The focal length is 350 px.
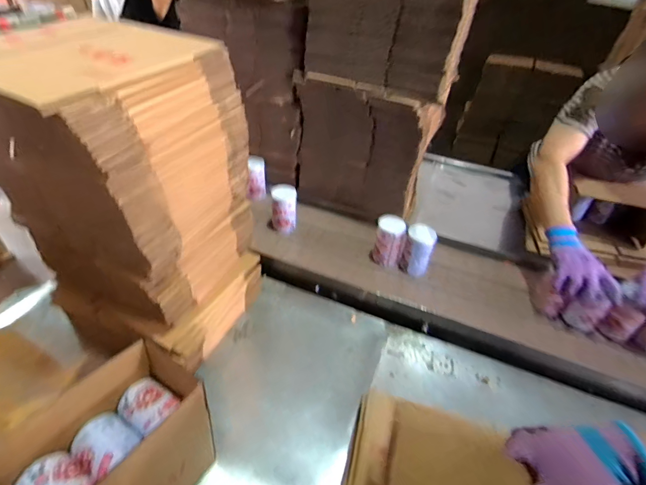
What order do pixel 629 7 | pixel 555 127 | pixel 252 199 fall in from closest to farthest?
pixel 555 127 < pixel 252 199 < pixel 629 7

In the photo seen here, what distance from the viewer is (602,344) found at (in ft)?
2.22

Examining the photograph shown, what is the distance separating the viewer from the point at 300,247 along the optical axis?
0.90 meters

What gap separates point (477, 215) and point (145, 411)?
1.08 m

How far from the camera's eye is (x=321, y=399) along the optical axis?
0.64 m

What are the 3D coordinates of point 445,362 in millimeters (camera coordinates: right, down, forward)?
(246, 240, 697)

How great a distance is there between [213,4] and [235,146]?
436 mm

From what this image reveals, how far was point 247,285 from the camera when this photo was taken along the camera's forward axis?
75.5 centimetres

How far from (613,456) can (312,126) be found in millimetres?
825

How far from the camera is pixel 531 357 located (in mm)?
674

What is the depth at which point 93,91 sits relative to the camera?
0.37m

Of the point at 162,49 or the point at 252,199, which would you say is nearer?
the point at 162,49

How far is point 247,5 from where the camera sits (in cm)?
77.6

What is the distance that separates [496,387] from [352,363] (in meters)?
0.27

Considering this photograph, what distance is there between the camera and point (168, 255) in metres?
0.55

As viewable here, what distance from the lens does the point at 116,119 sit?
39.8 cm

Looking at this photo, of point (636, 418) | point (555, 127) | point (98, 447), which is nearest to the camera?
point (98, 447)

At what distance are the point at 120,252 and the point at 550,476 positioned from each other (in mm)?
573

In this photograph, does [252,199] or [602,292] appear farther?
[252,199]

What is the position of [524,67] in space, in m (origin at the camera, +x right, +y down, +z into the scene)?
(1.192, -1.034, 2.027)

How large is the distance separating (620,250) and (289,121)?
2.968 feet

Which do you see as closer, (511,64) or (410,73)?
(410,73)

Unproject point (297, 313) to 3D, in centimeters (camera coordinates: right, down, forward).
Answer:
(-5.6, 15.8, 76.9)
